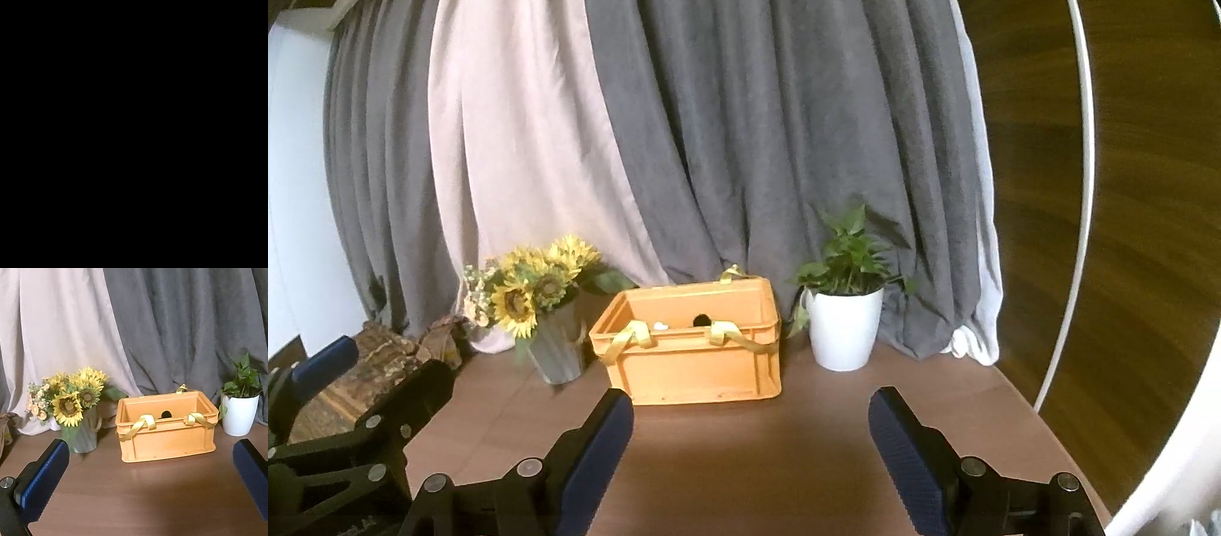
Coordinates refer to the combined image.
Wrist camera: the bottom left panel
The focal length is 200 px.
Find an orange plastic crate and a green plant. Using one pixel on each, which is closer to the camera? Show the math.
Orange plastic crate: pixel (166, 434), depth ≈ 54.9 cm
Green plant: pixel (239, 413), depth ≈ 60.6 cm
Comparison: 54.9 < 60.6
Closer to the camera: orange plastic crate
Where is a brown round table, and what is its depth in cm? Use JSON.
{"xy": [153, 503], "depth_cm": 41.6}
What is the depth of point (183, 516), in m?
0.369
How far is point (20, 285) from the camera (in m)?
0.551
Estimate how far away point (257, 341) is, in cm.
62.2
